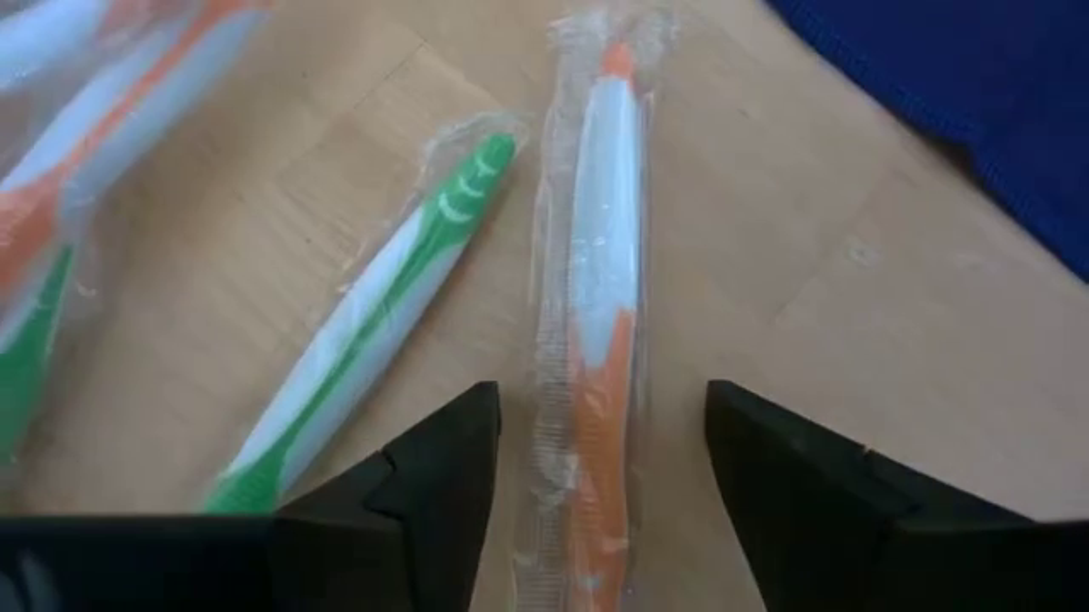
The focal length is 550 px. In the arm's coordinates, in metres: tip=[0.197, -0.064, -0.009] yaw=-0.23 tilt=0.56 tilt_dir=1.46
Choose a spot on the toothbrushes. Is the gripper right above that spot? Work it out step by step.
Toothbrushes: at (587, 289)
Spot straight below the gripper: (600, 401)
Offset right in the picture ≈ -0.003 m
Offset up in the picture ≈ 0.021 m
Picture right, in the arm's axes = (cos(yaw), sin(yaw)) = (cos(-0.23), sin(-0.23)) = (0.974, -0.228)
Picture up, in the arm's axes = (-sin(yaw), cos(yaw)) = (0.228, 0.974)
Move = offset right × picture right + offset up × picture up = -0.003 × (0.974, -0.228) + 0.021 × (0.228, 0.974) = (0.002, 0.021) m
Goal = tip + move = (0.197, -0.064) + (0.002, 0.021) = (0.199, -0.043) m
Length of the move = √(0.002² + 0.021²) = 0.021 m
Lined up (within 0.02 m)? 0.021 ≥ 0.02, so no
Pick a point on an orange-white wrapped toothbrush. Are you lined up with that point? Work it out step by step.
Orange-white wrapped toothbrush: at (599, 255)
Spot straight below the gripper: (600, 401)
Offset right in the picture ≈ 0.000 m
Offset up in the picture ≈ 0.028 m
Picture right, in the arm's axes = (cos(yaw), sin(yaw)) = (cos(-0.23), sin(-0.23)) = (0.974, -0.228)
Picture up, in the arm's axes = (-sin(yaw), cos(yaw)) = (0.228, 0.974)
Move = offset right × picture right + offset up × picture up = 0.000 × (0.974, -0.228) + 0.028 × (0.228, 0.974) = (0.006, 0.027) m
Goal = tip + move = (0.197, -0.064) + (0.006, 0.027) = (0.203, -0.037) m
Length of the move = √(0.006² + 0.027²) = 0.028 m
Lined up (within 0.02 m)? 0.028 ≥ 0.02, so no
